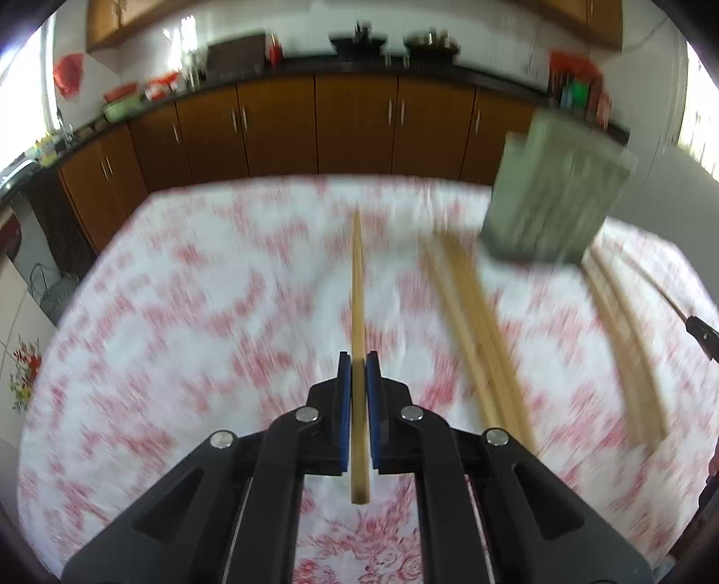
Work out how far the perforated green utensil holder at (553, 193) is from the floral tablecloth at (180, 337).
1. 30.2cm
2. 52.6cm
1
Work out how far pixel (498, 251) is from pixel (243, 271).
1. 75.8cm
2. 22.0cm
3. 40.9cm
2
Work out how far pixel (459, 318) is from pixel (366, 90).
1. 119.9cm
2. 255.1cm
1
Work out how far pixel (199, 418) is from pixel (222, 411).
1.6cm.
